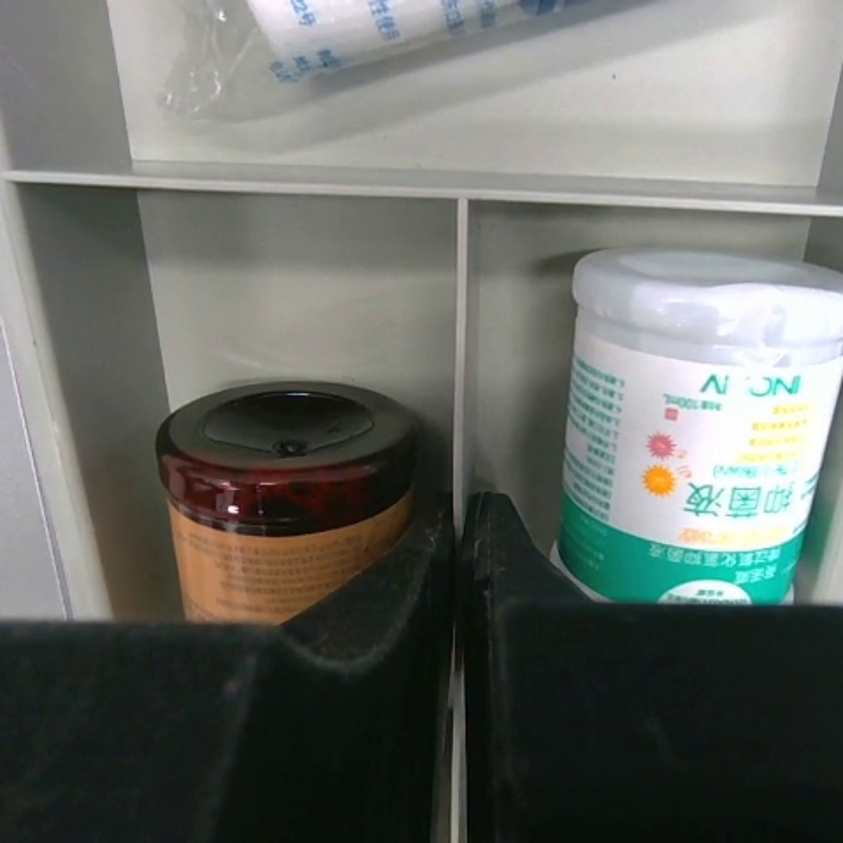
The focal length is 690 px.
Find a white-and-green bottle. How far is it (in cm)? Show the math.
Location: (705, 422)
Edges: (568, 420), (827, 435)
Span in pixels = √((827 − 568)² + (435 − 420)²) = 259 px
Real span ≈ 4.3 cm
Distance from the camera = focal length × real span / span in pixels = 690 × 4.3 / 259 = 11.5 cm
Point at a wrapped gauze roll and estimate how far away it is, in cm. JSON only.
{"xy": [397, 27], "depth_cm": 11.0}
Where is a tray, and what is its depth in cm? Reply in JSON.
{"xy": [292, 281], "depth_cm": 13.3}
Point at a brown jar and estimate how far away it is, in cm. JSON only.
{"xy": [287, 483], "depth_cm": 11.0}
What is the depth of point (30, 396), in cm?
11.5
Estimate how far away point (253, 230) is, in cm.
12.9
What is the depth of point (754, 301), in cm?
9.9
